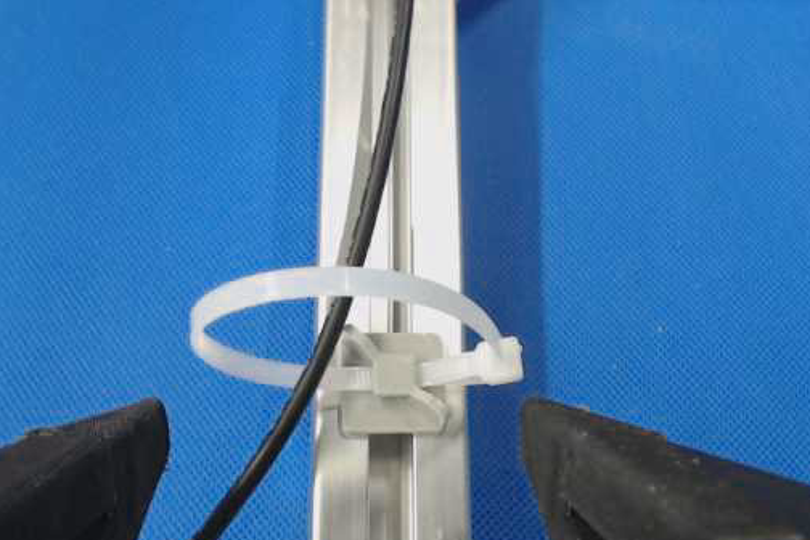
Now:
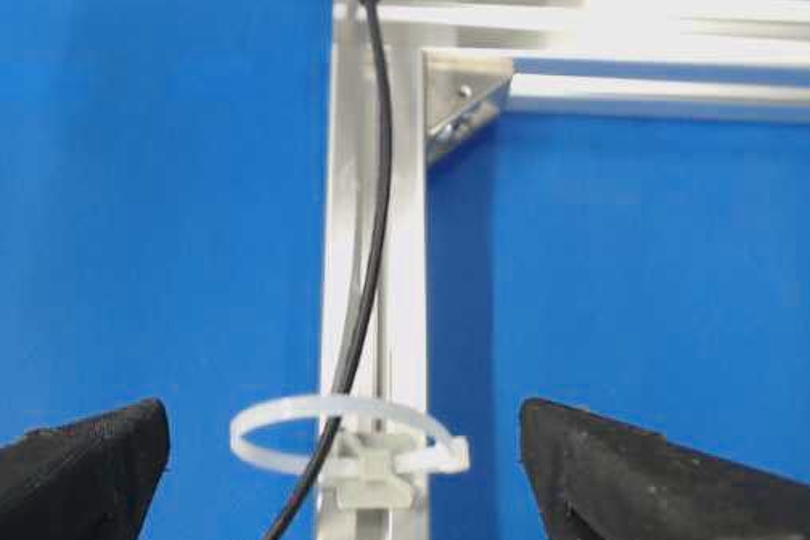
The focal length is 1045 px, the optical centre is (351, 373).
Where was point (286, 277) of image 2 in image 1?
[276, 142]
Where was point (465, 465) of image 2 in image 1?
[516, 374]
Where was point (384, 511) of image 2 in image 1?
[406, 438]
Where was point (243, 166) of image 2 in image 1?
[220, 4]
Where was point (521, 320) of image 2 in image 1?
[577, 196]
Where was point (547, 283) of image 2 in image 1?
[609, 150]
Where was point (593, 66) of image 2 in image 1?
out of view
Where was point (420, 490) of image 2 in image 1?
[454, 410]
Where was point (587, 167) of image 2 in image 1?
[657, 6]
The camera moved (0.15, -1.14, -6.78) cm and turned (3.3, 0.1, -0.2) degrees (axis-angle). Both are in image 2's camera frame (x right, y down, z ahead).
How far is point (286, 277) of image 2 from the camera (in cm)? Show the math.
Match in image 1: (276, 142)
Lens distortion: small
Without the rotation = (276, 142) rotated by (-3.3, -0.1, 0.2) degrees = (276, 204)
Disparity in y = 204 - 277 = -73 px
Pixels from centre = 204 - 373 = -169 px
Depth = (focal length · move down - pixels from centre · move ahead) / disparity = (1045 · (-1.14) - (-169) · (-6.78)) / (-73) = (-1191.3 - 1145.82) / (-73) = -2337.12 / (-73) = 32.0 cm
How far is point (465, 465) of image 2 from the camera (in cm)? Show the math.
Match in image 1: (516, 374)
Lens distortion: small
Without the rotation = (516, 374) rotated by (-3.3, -0.1, 0.2) degrees = (514, 435)
Disparity in x = 514 - 465 = 49 px
Pixels from centre = 514 - 351 = 163 px
Depth = (focal length · move right - pixels from centre · move ahead) / disparity = (1045 · 0.15 - 163 · (-6.78)) / 49 = (156.75 - (-1105.14)) / 49 = 1261.89 / 49 = 25.8 cm
